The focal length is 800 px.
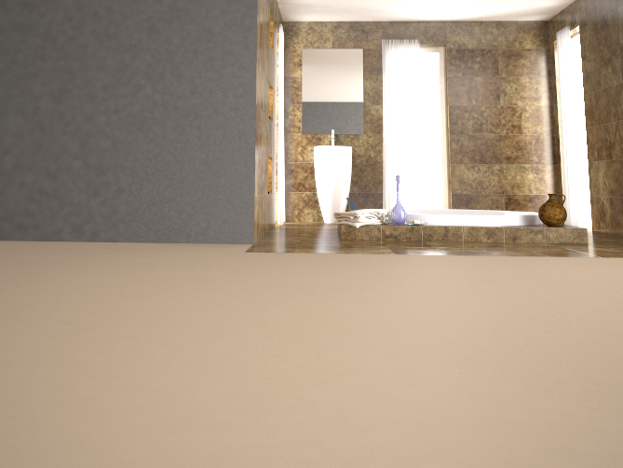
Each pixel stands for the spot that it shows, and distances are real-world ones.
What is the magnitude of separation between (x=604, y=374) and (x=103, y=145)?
4.85 meters

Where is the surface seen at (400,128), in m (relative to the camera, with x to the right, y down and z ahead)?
(1.11, -1.29, 10.00)

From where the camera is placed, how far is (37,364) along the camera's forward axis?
215 centimetres

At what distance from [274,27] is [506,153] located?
3462 mm

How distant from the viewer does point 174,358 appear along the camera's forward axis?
224 cm

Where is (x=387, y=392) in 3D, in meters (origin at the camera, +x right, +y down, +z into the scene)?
(0.17, 0.34, 1.93)

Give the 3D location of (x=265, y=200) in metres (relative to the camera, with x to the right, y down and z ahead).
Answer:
(-0.42, -0.30, 7.47)

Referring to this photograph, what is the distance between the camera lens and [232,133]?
626cm

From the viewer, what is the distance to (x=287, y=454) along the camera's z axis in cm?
150

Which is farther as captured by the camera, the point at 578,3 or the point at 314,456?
the point at 578,3

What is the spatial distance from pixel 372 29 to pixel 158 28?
171 inches

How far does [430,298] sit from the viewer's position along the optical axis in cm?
347

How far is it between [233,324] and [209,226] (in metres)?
3.59

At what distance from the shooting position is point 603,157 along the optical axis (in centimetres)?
831

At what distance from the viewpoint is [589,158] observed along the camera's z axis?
28.7 ft

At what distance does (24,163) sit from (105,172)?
0.65 metres

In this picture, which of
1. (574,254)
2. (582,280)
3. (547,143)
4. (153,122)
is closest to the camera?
(582,280)

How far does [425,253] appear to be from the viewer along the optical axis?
225 inches

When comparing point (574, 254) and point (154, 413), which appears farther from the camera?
point (574, 254)

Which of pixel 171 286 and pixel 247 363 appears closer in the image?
pixel 247 363

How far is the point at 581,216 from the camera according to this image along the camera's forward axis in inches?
360

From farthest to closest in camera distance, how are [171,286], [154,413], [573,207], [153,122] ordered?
[573,207] → [153,122] → [171,286] → [154,413]

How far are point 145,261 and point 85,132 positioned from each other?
1.88 m
